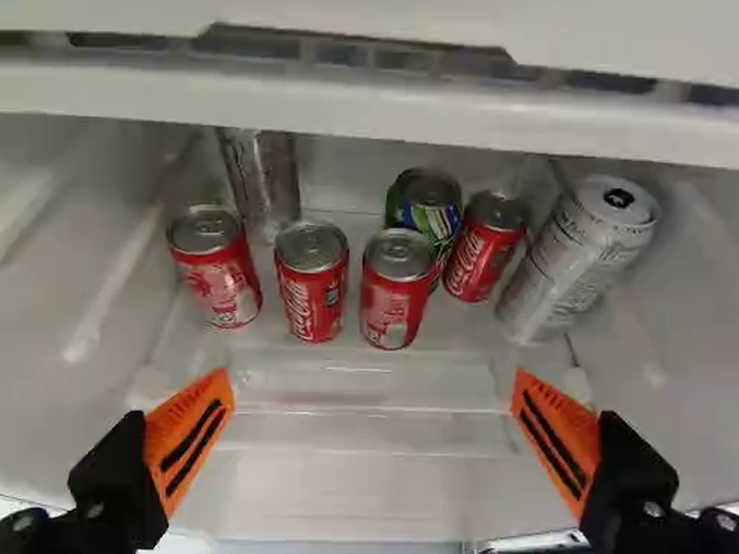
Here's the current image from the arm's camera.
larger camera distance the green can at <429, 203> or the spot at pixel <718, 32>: green can at <429, 203>
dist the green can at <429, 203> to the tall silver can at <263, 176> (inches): 5.9
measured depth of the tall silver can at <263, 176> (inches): 12.8
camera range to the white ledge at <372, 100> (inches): 4.6
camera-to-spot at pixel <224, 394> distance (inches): 6.8
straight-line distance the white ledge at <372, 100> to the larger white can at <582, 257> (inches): 7.9
